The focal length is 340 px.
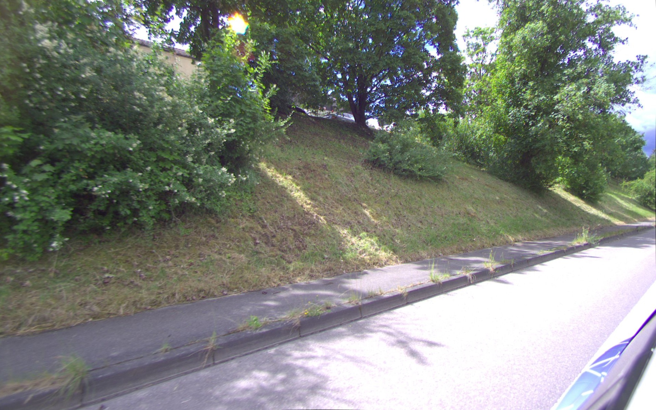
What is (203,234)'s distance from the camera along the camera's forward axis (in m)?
5.90

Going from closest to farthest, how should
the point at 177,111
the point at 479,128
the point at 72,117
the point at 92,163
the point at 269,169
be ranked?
the point at 92,163
the point at 72,117
the point at 177,111
the point at 269,169
the point at 479,128

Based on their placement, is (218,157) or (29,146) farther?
(218,157)

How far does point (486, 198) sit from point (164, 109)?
14.0 m

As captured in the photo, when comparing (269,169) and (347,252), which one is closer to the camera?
(347,252)

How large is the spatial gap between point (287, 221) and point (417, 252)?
10.7ft

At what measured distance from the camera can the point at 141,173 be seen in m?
4.74

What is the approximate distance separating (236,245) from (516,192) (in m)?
17.4

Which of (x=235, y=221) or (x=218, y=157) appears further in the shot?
(x=218, y=157)

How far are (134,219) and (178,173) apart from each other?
111cm

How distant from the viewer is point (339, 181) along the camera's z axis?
10.1m

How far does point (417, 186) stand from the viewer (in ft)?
41.3

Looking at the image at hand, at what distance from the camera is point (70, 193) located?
4.69 meters

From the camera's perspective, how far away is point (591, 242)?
1207cm

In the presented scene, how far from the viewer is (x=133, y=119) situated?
559cm

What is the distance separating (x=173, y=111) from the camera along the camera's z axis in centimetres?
580

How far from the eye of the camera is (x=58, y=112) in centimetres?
481

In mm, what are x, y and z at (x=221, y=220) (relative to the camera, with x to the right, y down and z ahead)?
(-1911, 349, 6366)

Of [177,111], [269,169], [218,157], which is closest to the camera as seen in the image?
[177,111]

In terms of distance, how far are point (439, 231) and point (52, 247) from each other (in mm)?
8677

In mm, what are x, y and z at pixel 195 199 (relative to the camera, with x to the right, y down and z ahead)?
(-2189, -23, 5796)

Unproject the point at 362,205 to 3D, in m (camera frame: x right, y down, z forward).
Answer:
(1.08, 0.12, 9.47)

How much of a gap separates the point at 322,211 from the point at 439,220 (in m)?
4.15
